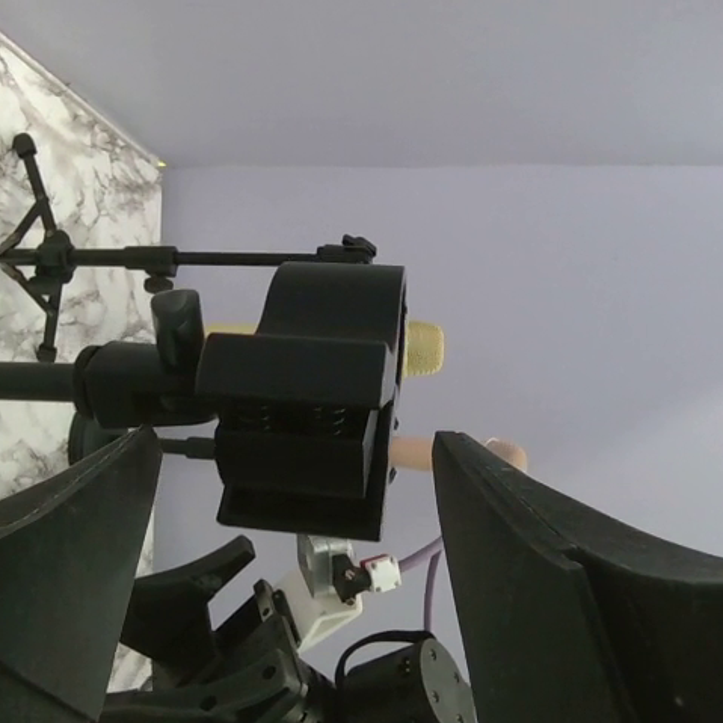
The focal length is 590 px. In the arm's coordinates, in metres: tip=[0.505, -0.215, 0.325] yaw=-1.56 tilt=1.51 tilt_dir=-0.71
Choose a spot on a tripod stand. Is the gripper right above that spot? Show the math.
Tripod stand: at (56, 257)
Spot straight below the gripper: (298, 443)
Error right in the image ≈ 0.286 m, after correcting for the viewing angle (in raw pixels, the point is left of the landing spot)
Error up in the image ≈ 0.099 m
Image right, in the arm's axes = (cos(yaw), sin(yaw)) = (cos(-1.56), sin(-1.56)) = (0.011, -1.000)
Image up, in the arm's axes = (-sin(yaw), cos(yaw)) = (1.000, 0.011)
Move = error right × image right + error up × image up = 0.286 × (0.011, -1.000) + 0.099 × (1.000, 0.011) = (0.102, -0.285) m
Goal = tip + move = (0.505, -0.215) + (0.102, -0.285) = (0.607, -0.500) m
Length of the move = √(0.102² + (-0.285)²) = 0.303 m
Lined up (within 0.02 m)? 0.303 ≥ 0.02, so no
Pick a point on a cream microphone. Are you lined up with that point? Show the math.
Cream microphone: at (426, 338)
Spot straight below the gripper: (298, 443)
Error right in the image ≈ 0.332 m
Error up in the image ≈ 0.035 m
Image right, in the arm's axes = (cos(yaw), sin(yaw)) = (cos(-1.56), sin(-1.56)) = (0.011, -1.000)
Image up, in the arm's axes = (-sin(yaw), cos(yaw)) = (1.000, 0.011)
Move = error right × image right + error up × image up = 0.332 × (0.011, -1.000) + 0.035 × (1.000, 0.011) = (0.039, -0.332) m
Goal = tip + move = (0.505, -0.215) + (0.039, -0.332) = (0.544, -0.547) m
Length of the move = √(0.039² + (-0.332)²) = 0.334 m
Lined up (within 0.02 m)? 0.334 ≥ 0.02, so no
